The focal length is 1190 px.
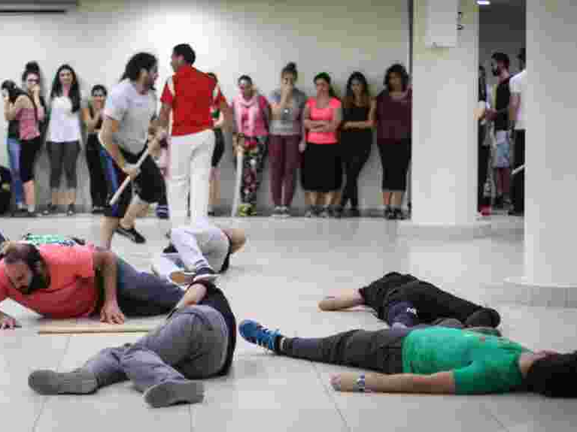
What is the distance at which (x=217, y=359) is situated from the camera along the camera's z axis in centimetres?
544

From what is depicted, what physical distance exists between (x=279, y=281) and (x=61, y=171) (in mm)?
9812

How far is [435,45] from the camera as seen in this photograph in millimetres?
13236

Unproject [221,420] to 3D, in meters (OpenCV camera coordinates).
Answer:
(-0.26, 0.81, 4.70)

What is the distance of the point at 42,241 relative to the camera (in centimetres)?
699

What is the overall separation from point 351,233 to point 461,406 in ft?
30.1

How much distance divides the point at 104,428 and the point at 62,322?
8.68 ft

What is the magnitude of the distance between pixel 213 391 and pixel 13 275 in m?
1.71

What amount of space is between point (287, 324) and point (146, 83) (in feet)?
13.1

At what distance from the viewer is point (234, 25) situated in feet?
61.1

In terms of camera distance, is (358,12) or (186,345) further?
(358,12)

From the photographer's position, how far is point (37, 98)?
707 inches

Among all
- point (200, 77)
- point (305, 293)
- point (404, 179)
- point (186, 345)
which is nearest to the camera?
point (186, 345)

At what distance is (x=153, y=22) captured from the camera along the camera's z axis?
18.6 meters

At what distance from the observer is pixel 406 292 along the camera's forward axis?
693cm

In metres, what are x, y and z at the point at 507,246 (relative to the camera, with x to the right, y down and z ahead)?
(2.18, 0.31, 11.96)

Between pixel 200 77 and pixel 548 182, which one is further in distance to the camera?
pixel 200 77

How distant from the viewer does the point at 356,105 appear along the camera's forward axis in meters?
17.8

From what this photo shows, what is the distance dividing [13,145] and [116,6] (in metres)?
2.71

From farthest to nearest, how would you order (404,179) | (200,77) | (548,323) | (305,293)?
1. (404,179)
2. (200,77)
3. (305,293)
4. (548,323)

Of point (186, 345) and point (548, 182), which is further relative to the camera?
point (548, 182)

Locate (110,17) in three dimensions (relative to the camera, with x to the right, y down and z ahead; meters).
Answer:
(-2.78, -3.10, 18.54)

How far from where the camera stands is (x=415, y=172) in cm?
1374
